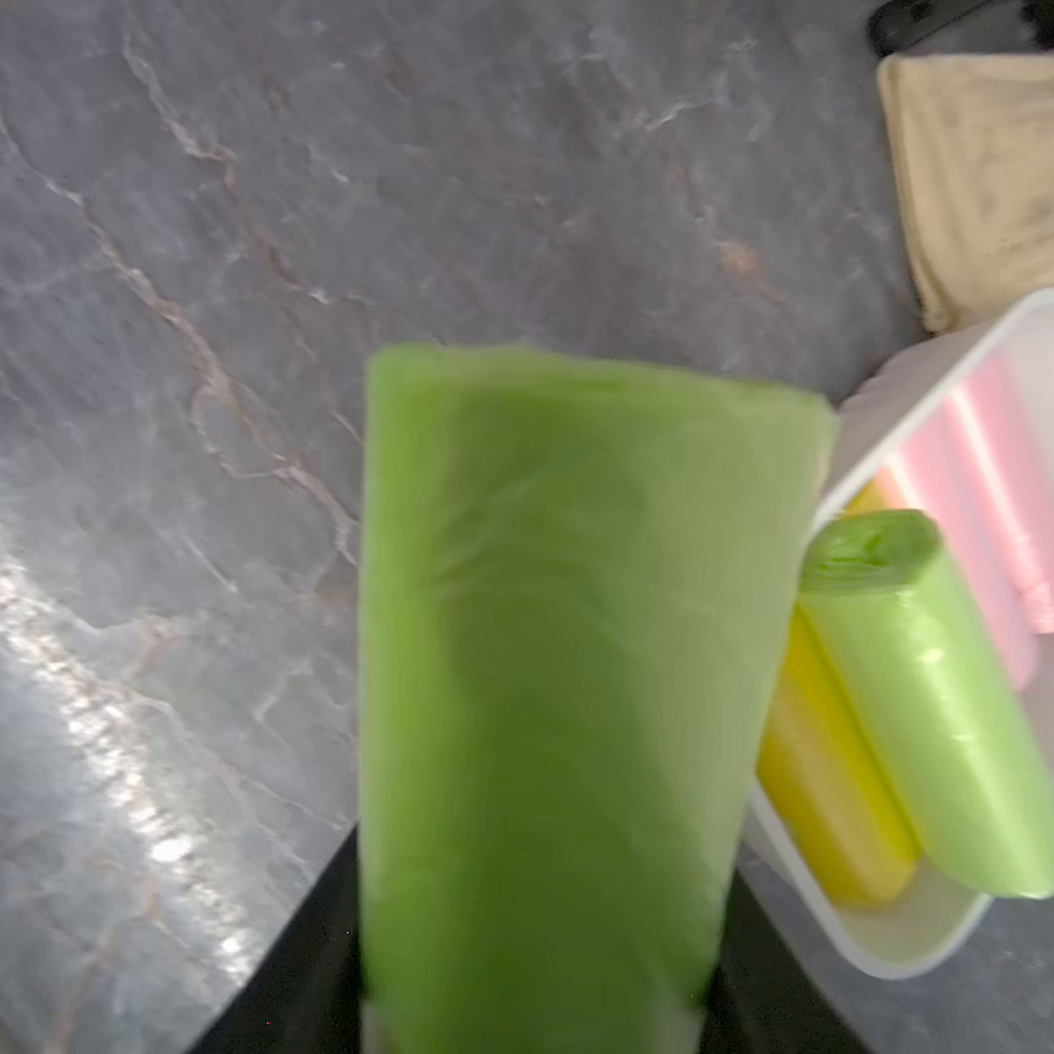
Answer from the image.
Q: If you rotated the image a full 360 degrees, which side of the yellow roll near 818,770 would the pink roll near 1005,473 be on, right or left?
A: right
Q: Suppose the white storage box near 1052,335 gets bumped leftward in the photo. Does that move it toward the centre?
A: yes
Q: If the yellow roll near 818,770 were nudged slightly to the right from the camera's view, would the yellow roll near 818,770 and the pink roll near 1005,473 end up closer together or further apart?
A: closer together
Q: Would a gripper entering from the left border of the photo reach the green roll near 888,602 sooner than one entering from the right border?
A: no
